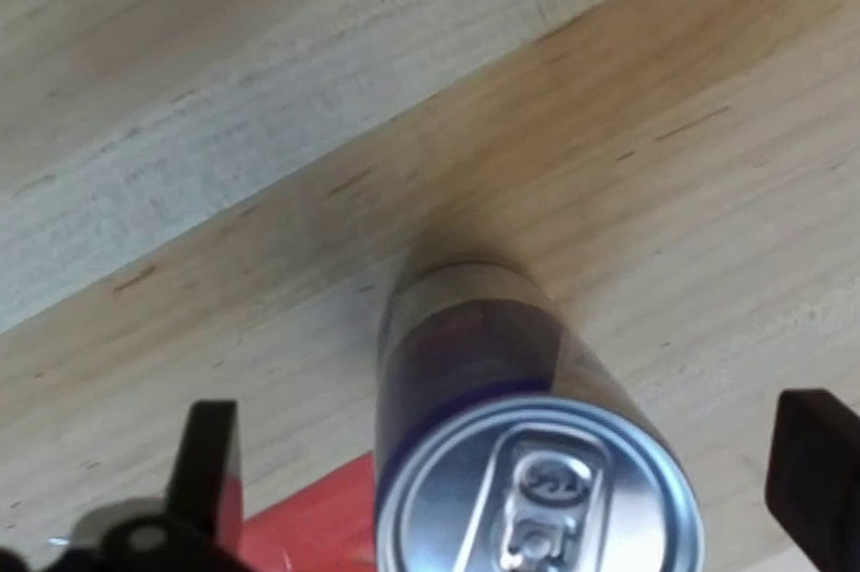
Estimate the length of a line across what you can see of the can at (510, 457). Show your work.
Actual span ≈ 4.5 cm
Endpoints: (376, 471), (665, 443)
Span in pixels = √((665 − 376)² + (471 − 443)²) = 290 px
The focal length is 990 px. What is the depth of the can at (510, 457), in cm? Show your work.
Depth = focal length × actual span ÷ span in pixels = 990 × 4.5 ÷ 290 = 15.4 cm
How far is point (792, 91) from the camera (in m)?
0.266
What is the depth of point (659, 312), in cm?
28.1
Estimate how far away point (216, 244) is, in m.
0.285
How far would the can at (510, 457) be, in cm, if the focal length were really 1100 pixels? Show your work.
Depth = focal length × actual span ÷ span in pixels = 1100 × 4.5 ÷ 290 = 17.1 cm
